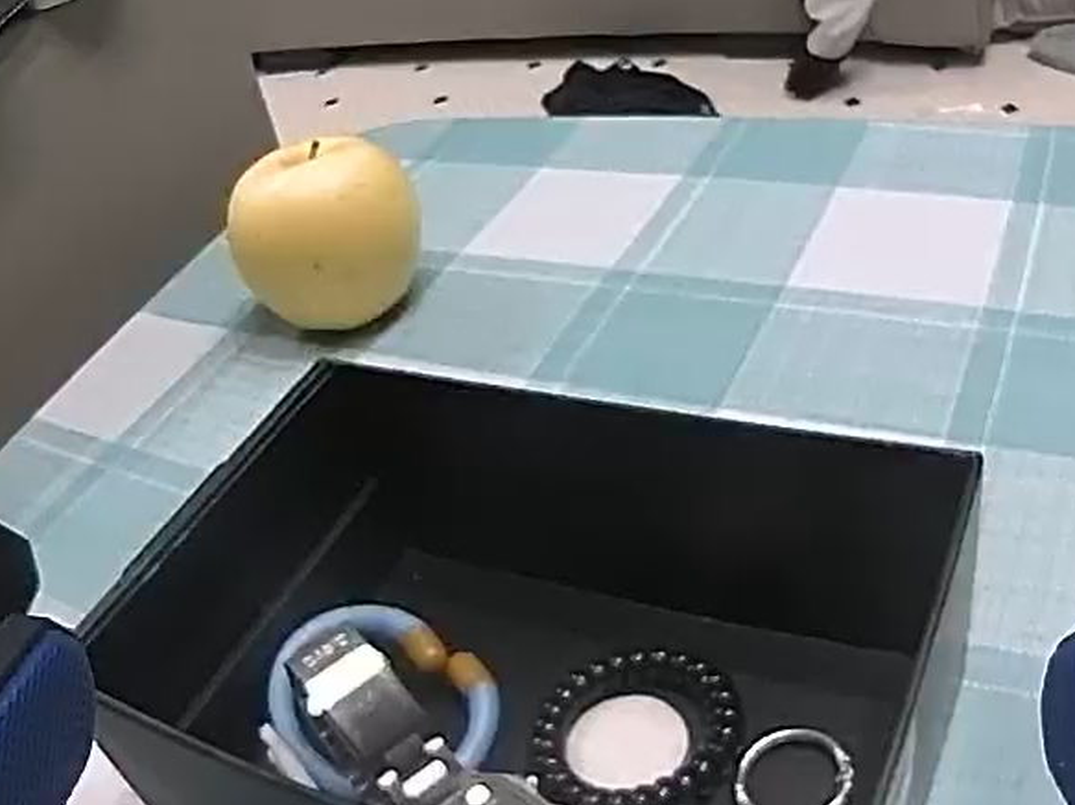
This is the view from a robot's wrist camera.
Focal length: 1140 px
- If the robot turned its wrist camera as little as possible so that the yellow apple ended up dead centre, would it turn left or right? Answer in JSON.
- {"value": "left"}
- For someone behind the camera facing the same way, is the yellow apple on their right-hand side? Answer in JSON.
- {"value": "no"}
